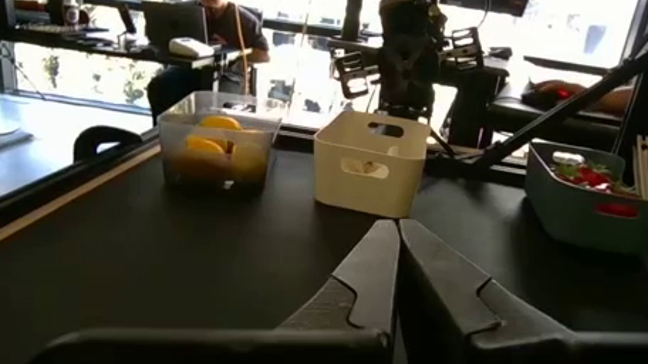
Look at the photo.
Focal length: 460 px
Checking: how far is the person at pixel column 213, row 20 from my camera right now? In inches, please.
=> 94.1
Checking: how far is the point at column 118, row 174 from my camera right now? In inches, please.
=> 23.2
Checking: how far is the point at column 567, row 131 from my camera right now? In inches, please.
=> 35.2
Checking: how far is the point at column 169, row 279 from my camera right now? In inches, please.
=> 15.7
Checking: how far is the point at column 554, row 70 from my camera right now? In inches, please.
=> 128.9
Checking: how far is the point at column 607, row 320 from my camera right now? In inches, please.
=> 15.9
